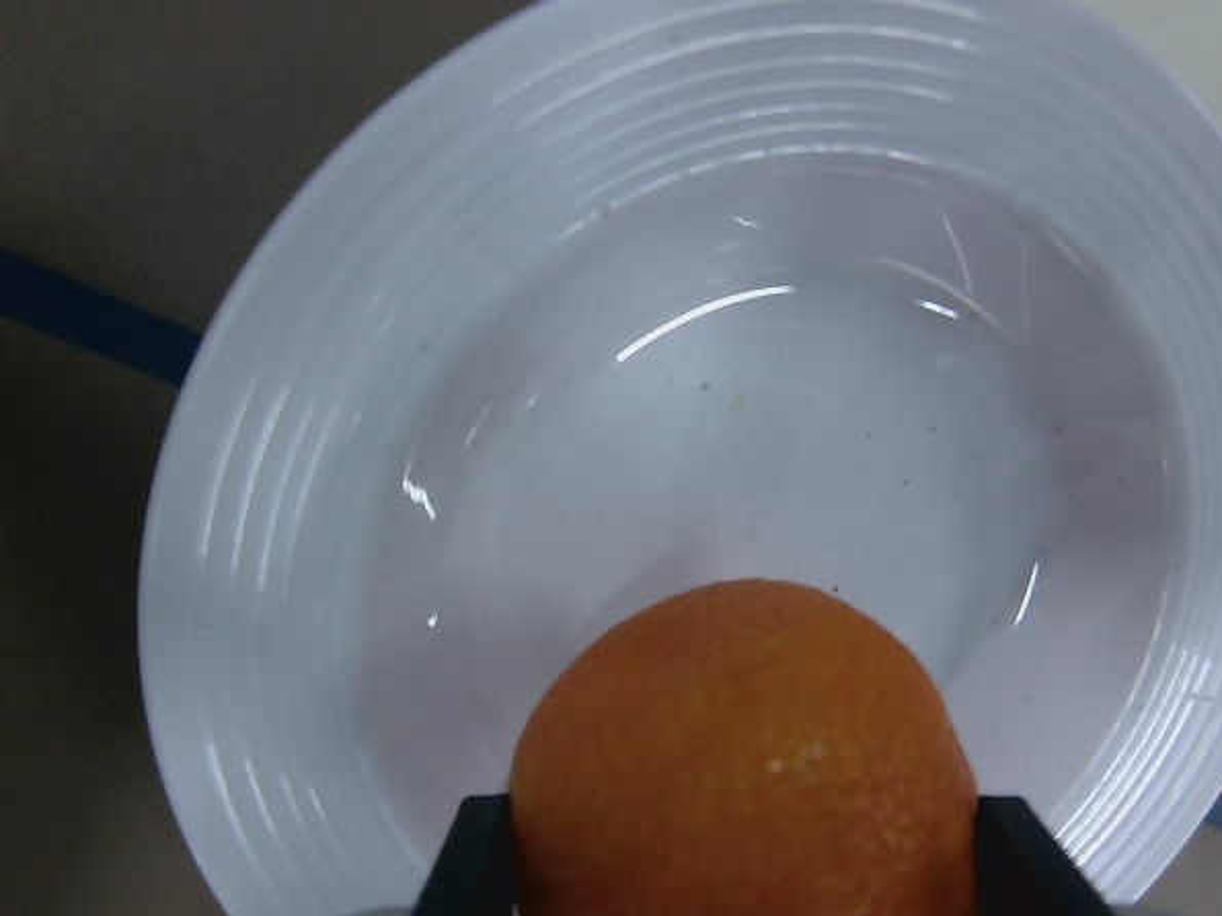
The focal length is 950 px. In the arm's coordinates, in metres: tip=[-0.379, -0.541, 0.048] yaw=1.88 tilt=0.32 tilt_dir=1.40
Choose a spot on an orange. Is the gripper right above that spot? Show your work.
Orange: at (746, 789)
Where the gripper would land: (736, 838)
Error right in the picture ≈ -0.006 m
Error up in the picture ≈ 0.022 m
Picture right, in the arm's axes = (cos(yaw), sin(yaw)) = (cos(1.88), sin(1.88)) = (-0.304, 0.953)
Picture up, in the arm's axes = (-sin(yaw), cos(yaw)) = (-0.953, -0.304)
Move = error right * picture right + error up * picture up = -0.006 * (-0.304, 0.953) + 0.022 * (-0.953, -0.304) = (-0.019, -0.012) m
Goal = tip + move = (-0.379, -0.541) + (-0.019, -0.012) = (-0.398, -0.553) m
Distance to move = sqrt((-0.019)^2 + (-0.012)^2) = 0.022 m
Lined up (within 0.02 m)? 0.022 >= 0.02, so no
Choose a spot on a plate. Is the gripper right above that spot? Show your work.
Plate: at (896, 307)
Where the gripper would land: (736, 838)
Error right in the picture ≈ 0.046 m
Error up in the picture ≈ 0.085 m
Picture right, in the arm's axes = (cos(yaw), sin(yaw)) = (cos(1.88), sin(1.88)) = (-0.304, 0.953)
Picture up, in the arm's axes = (-sin(yaw), cos(yaw)) = (-0.953, -0.304)
Move = error right * picture right + error up * picture up = 0.046 * (-0.304, 0.953) + 0.085 * (-0.953, -0.304) = (-0.095, 0.018) m
Goal = tip + move = (-0.379, -0.541) + (-0.095, 0.018) = (-0.474, -0.523) m
Distance to move = sqrt((-0.095)^2 + 0.018^2) = 0.097 m
Lined up (within 0.02 m)? 0.097 >= 0.02, so no
